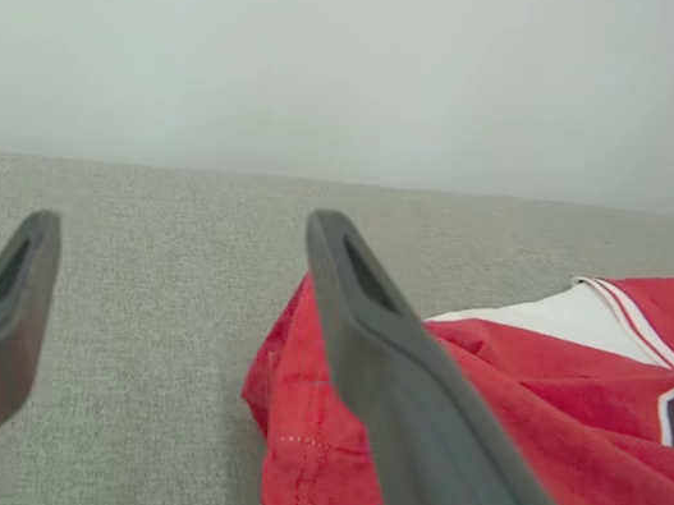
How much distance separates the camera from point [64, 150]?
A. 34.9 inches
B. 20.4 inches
B. 20.4 inches
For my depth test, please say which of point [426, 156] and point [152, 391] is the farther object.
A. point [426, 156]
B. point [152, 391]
A. point [426, 156]
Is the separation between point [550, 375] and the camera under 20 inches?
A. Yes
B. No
A. Yes
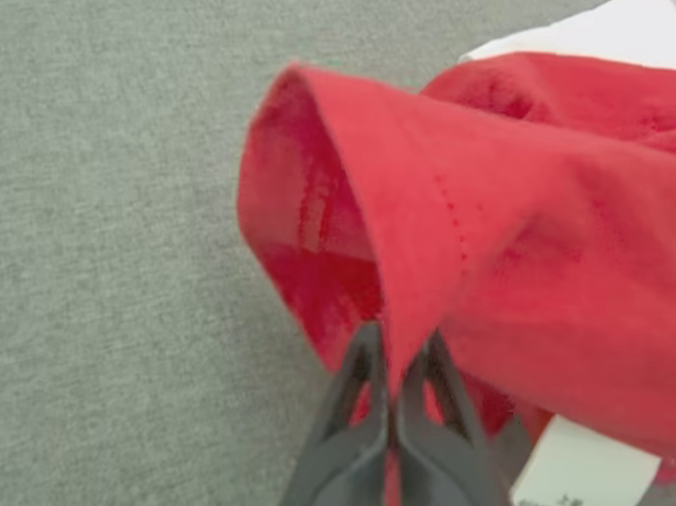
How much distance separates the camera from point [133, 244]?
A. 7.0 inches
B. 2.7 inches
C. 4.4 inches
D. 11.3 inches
A. 7.0 inches
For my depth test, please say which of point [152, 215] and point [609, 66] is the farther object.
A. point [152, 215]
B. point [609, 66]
B. point [609, 66]
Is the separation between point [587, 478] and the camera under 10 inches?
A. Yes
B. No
A. Yes
